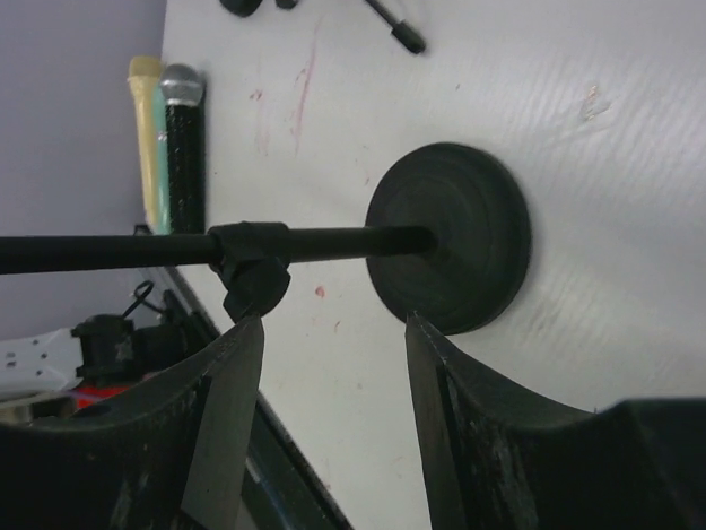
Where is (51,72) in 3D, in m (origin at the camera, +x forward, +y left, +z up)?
(0.620, 0.427, 0.271)

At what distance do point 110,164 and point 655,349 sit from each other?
2.556ft

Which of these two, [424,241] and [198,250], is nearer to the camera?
[198,250]

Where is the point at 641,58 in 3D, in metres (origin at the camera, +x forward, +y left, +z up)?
(0.192, -0.126, 0.090)

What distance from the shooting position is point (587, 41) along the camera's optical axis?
207 mm

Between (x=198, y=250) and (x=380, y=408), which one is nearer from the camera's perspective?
(x=198, y=250)

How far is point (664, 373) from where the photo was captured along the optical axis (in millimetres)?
192

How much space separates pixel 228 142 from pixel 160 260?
366 mm

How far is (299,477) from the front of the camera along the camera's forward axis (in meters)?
0.428

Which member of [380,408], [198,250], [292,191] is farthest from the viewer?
[292,191]

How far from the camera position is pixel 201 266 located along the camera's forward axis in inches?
22.91

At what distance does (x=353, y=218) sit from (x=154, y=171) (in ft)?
1.356

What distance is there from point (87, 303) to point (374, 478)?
707mm

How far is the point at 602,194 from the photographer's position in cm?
20.7

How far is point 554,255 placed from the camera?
8.91 inches

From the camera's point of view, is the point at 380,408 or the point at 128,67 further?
the point at 128,67

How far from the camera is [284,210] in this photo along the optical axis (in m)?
0.419

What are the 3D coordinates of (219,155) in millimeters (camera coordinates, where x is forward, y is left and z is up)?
(518, 156, 128)

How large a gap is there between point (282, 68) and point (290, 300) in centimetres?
21.4

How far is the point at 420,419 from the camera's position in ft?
0.383

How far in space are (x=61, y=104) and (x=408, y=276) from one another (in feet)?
2.091

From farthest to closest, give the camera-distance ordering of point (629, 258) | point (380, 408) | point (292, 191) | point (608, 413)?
point (292, 191)
point (380, 408)
point (629, 258)
point (608, 413)

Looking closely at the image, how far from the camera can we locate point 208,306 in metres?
0.574
